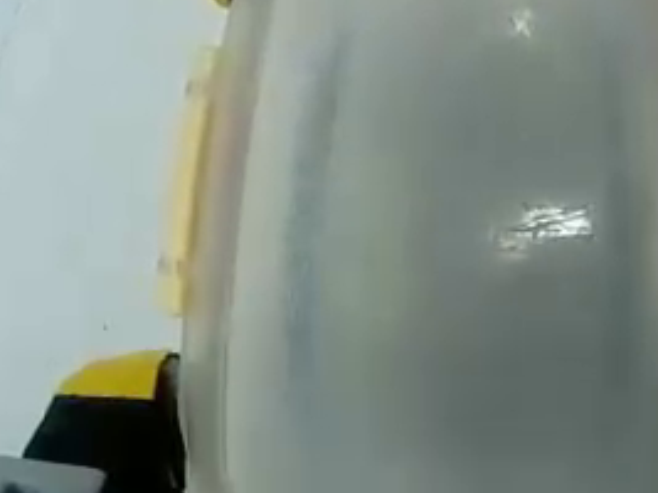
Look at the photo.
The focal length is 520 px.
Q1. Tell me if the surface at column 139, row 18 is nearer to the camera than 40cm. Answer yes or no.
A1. yes

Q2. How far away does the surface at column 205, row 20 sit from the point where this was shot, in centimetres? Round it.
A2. 21cm

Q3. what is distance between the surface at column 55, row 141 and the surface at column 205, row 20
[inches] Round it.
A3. 4in

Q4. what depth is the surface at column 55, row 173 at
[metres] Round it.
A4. 0.24m

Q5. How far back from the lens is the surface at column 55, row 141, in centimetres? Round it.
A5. 24cm

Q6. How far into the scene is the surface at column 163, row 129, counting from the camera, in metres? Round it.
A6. 0.21m

